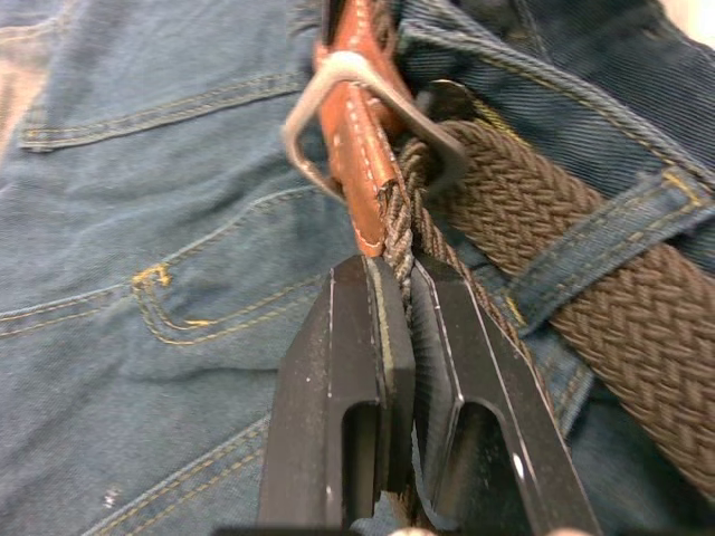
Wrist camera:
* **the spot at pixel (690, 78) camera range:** 11.6 cm.
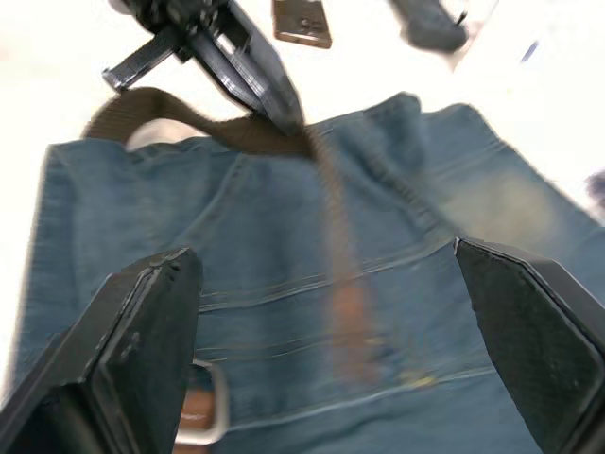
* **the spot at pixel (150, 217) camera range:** 23.7 cm.
